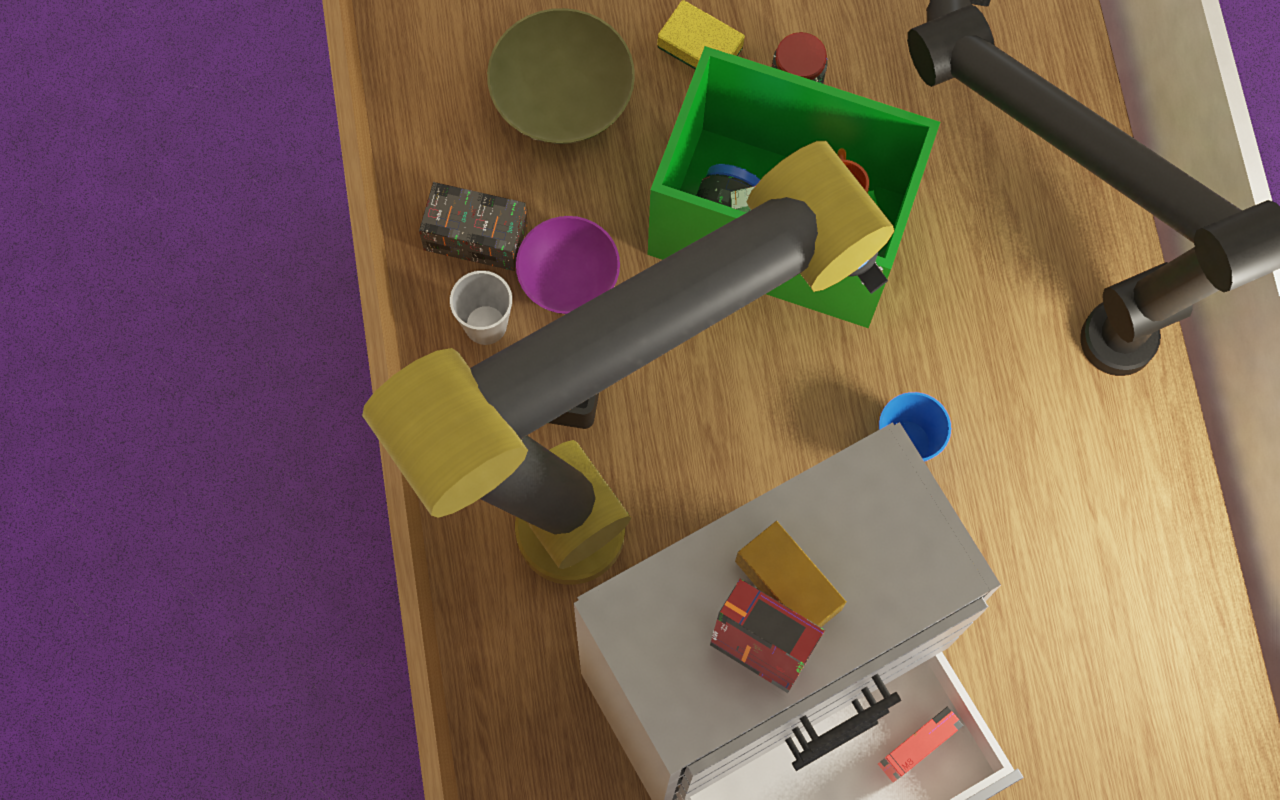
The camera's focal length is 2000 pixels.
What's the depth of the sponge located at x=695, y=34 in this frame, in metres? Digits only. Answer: 2.64
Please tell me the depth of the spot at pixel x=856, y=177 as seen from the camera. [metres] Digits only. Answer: 2.44
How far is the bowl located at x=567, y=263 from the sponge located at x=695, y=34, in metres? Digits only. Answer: 0.35
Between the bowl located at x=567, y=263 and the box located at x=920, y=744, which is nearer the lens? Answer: box
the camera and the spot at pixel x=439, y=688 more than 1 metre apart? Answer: yes
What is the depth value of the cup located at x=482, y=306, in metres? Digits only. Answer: 2.56
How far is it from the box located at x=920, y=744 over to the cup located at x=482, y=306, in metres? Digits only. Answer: 0.79
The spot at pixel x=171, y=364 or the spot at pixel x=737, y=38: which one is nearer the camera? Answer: spot at pixel x=737, y=38
